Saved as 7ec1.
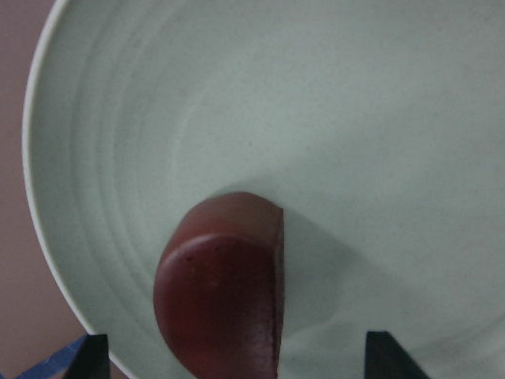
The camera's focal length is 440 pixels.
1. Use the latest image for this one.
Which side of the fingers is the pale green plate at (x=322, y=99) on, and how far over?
Approximately 2.5 centimetres to the right.
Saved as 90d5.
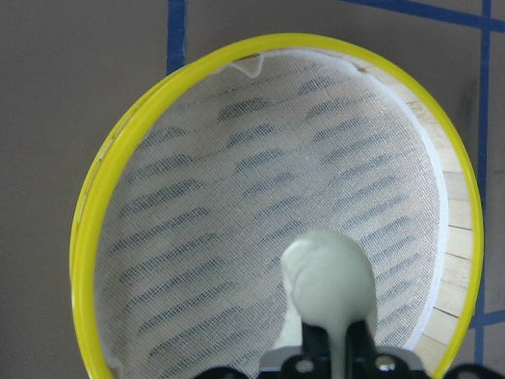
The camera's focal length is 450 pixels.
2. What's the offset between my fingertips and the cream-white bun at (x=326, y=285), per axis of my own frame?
0.2 centimetres to the left, 1.9 centimetres up and 0.8 centimetres back in the gripper frame.
